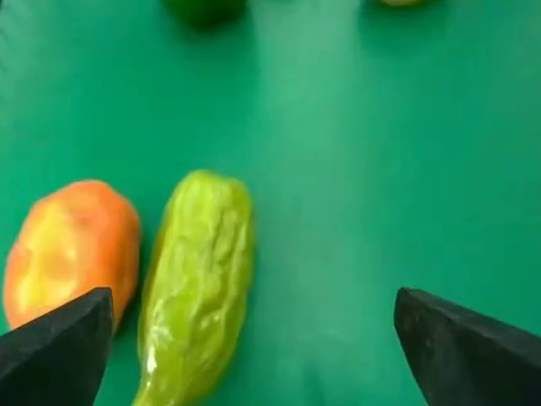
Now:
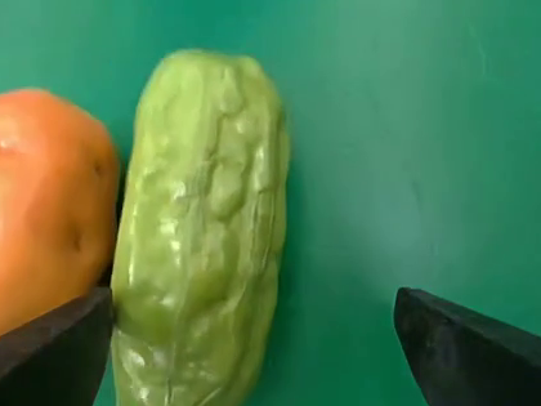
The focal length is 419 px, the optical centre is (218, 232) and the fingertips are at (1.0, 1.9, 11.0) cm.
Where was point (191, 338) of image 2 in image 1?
[198, 329]
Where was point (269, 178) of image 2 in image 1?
[246, 245]
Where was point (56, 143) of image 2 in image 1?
[114, 216]
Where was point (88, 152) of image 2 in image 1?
[129, 222]
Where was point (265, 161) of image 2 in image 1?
[245, 236]
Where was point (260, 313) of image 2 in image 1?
[237, 320]
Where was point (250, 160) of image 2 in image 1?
[236, 234]
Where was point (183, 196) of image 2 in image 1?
[199, 249]
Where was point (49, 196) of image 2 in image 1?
[112, 247]
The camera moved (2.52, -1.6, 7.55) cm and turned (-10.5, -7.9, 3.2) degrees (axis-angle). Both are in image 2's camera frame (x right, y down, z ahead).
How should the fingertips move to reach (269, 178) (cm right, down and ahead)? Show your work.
Match in image 1: (246, 245)
Lens distortion: small
Without the rotation = (246, 245) rotated by (10.5, 7.9, -3.2) degrees = (304, 164)
Parallax in x = 304 - 269 = 35 px
Pixels from centre = 304 - 218 = 86 px
Depth = (focal length * move right - pixels from centre * move ahead) / parallax = (419 * 2.52 - 86 * 7.55) / 35 = (1055.88 - 649.3) / 35 = 406.58 / 35 = 11.6 cm
Right of the camera = (x - centre x) * depth / focal length = (269 - 218) * 11.6 / 419 = 1.4 cm
Down from the camera = (y - centre y) * depth / focal length = (178 - 232) * 11.6 / 419 = -1.5 cm
From the fingertips = (right, down, depth) - fingertips = (1.4, -1.5, 11.6) - (1.0, 1.9, 11.0) = (0.4, -3.4, 0.6) cm
Would the fingertips close on that exact spot? no
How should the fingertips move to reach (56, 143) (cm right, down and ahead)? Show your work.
Match in image 1: (114, 216)
Lens distortion: small
Without the rotation = (114, 216) rotated by (10.5, 7.9, -3.2) degrees = (169, 143)
Parallax in x = 169 - 56 = 113 px
Pixels from centre = 169 - 218 = -49 px
Depth = (focal length * move right - pixels from centre * move ahead) / parallax = (419 * 2.52 - (-49) * 7.55) / 113 = (1055.88 - (-369.95)) / 113 = 1425.83 / 113 = 12.6 cm
Right of the camera = (x - centre x) * depth / focal length = (56 - 218) * 12.6 / 419 = -4.9 cm
Down from the camera = (y - centre y) * depth / focal length = (143 - 232) * 12.6 / 419 = -2.7 cm
From the fingertips = (right, down, depth) - fingertips = (-4.9, -2.7, 12.6) - (1.0, 1.9, 11.0) = (-5.9, -4.6, 1.6) cm
Would the fingertips close on that exact spot? no
